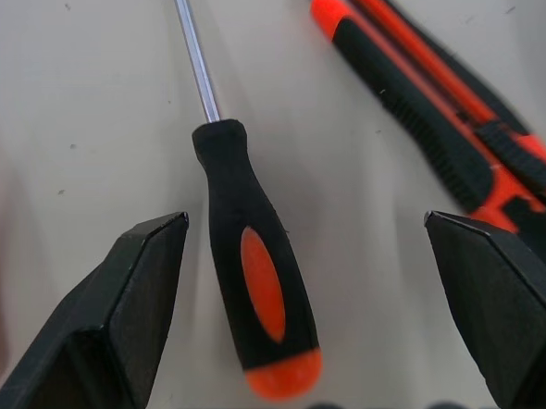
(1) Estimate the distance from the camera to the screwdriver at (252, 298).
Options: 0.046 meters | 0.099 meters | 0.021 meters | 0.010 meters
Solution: 0.099 meters
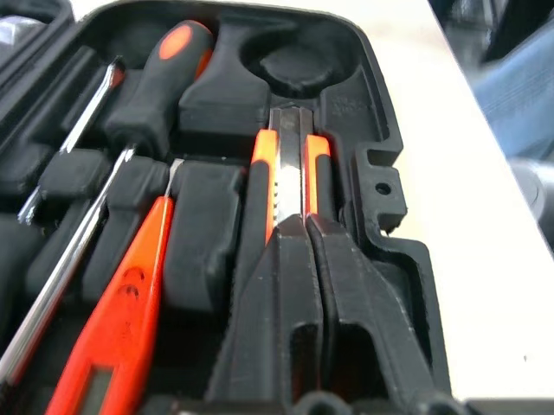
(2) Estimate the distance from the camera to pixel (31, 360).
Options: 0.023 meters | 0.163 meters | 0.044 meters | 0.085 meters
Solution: 0.085 meters
